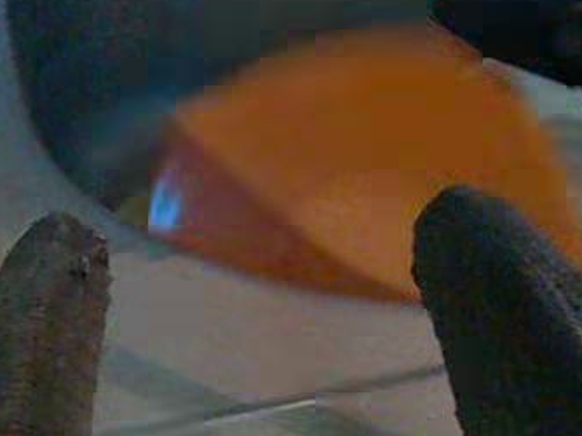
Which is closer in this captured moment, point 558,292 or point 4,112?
point 558,292

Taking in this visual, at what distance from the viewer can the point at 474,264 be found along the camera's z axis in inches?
3.54

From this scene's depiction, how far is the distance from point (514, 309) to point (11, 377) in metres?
0.05

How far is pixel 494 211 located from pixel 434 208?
0.01 metres

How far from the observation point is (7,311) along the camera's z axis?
73mm

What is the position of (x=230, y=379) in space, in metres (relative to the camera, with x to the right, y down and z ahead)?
(-0.012, 0.031, 0.136)

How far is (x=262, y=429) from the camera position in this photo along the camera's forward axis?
130mm

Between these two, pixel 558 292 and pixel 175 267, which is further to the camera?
pixel 175 267

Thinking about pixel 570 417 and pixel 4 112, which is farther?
pixel 4 112

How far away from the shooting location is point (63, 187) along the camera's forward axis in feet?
0.59

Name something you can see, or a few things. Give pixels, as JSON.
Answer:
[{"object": "plate", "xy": [380, 156]}]

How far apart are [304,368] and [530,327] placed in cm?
6.8

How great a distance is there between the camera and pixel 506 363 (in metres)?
0.08

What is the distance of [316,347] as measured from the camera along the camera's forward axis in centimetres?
14.4

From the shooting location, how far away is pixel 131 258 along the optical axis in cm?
16.0

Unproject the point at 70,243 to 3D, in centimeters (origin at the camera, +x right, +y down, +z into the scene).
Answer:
(-2.9, 0.3, 9.0)

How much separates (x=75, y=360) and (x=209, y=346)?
2.55 inches

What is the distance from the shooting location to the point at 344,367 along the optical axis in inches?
5.55
